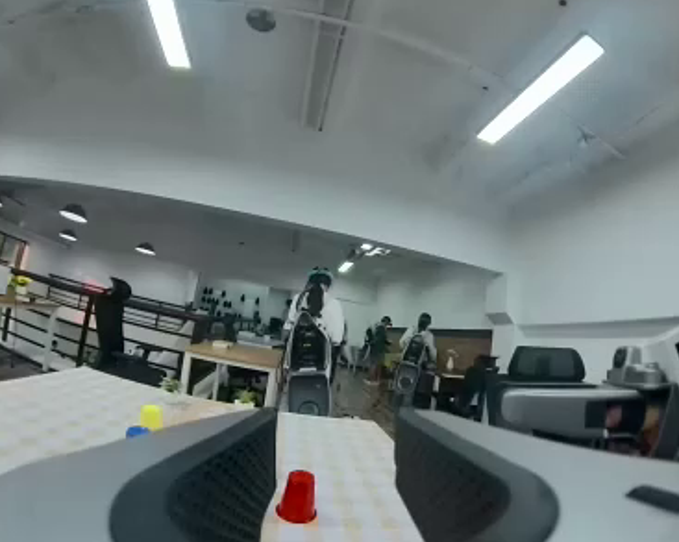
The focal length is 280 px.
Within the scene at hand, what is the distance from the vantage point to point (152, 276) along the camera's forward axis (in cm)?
483.0

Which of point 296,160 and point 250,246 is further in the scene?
point 250,246

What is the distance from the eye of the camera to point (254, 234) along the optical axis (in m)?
5.062

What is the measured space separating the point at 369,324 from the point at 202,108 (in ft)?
14.509

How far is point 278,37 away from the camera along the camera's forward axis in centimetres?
221.9

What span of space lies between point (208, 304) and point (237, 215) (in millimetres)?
2881

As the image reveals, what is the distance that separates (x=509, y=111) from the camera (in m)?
1.815

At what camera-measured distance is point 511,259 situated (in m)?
3.404

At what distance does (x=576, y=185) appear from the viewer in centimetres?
254.6

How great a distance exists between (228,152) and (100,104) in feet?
6.849

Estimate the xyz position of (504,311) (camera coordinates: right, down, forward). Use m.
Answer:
(2.067, 0.504, 3.197)

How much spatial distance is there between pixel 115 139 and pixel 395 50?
3307mm

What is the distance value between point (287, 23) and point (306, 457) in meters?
3.116

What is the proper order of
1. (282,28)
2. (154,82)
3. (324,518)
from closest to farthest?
(324,518)
(282,28)
(154,82)

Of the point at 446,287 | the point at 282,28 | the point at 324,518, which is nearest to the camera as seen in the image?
the point at 324,518

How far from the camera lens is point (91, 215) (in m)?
4.646

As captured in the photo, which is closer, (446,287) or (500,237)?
(500,237)

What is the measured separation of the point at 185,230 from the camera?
4893 mm

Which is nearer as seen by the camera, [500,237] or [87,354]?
[87,354]

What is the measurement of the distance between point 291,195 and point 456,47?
84.61 inches

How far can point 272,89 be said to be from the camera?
2.875 metres

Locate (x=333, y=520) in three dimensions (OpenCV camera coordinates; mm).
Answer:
(-10, 451, 401)

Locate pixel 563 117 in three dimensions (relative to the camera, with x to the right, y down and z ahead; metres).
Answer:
(2.212, -1.537, 2.139)
